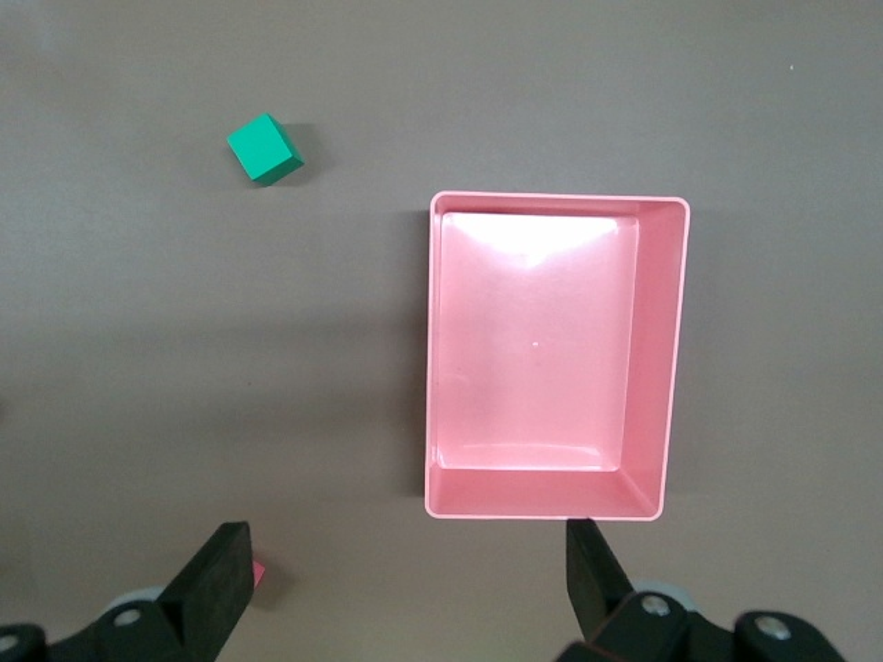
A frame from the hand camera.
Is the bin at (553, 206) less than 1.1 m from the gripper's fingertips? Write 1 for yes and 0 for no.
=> 1
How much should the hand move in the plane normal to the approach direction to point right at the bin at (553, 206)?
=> right by 0.126 m, then up by 0.144 m
